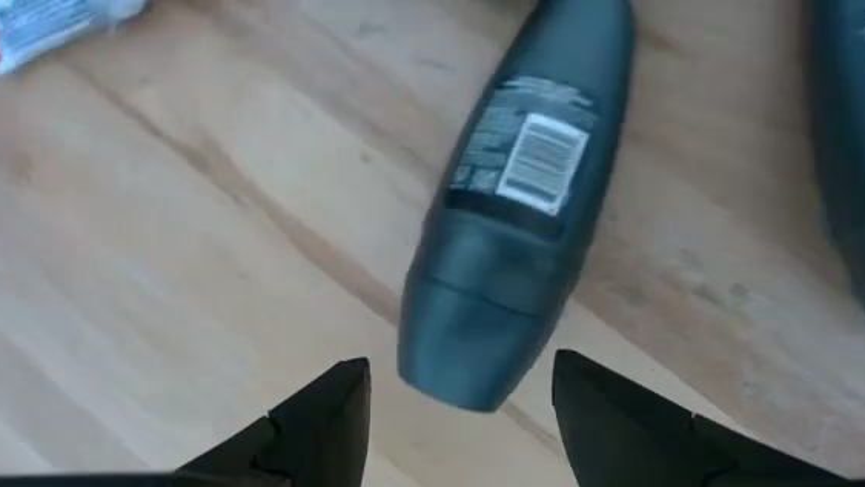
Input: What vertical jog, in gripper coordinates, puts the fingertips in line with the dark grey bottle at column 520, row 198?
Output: Go 1.3 inches up.
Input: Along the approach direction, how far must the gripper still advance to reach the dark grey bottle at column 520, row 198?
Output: 0.8 inches from the fingertips.
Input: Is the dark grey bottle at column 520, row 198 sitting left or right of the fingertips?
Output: Going by the photo, right.
